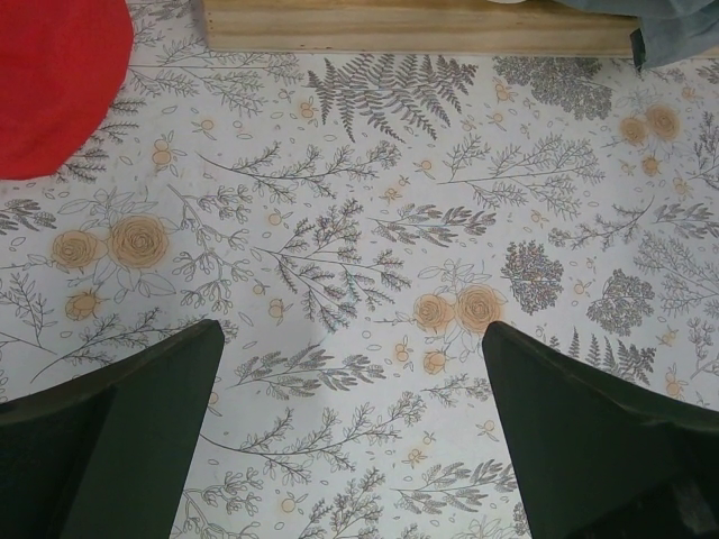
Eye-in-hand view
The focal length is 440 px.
measured depth of point column 549, row 247 - 37.8 cm
point column 485, row 180 → point column 549, row 247 length - 8.1 cm
depth difference (point column 322, row 327 farther than point column 209, row 377) - 18.1 cm
camera-to-point column 475, row 239 distance - 36.3 cm
point column 485, row 180 observed depth - 37.6 cm
Euclidean point column 475, row 239–point column 322, row 327 - 14.7 cm
